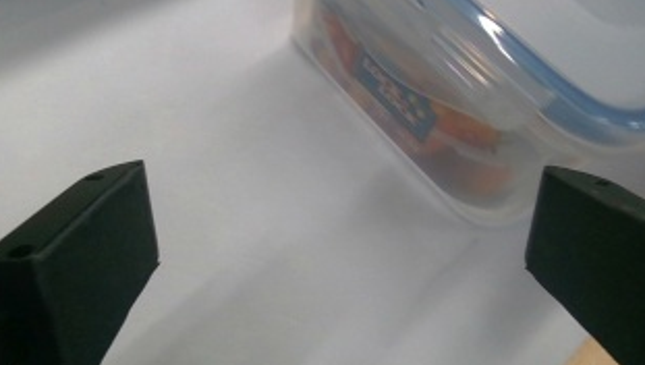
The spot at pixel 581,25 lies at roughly 21.5cm from the camera.
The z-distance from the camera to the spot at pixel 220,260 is 13.8cm.
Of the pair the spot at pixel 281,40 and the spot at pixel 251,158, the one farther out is the spot at pixel 281,40.
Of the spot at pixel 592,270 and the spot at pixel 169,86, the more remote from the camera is the spot at pixel 169,86.
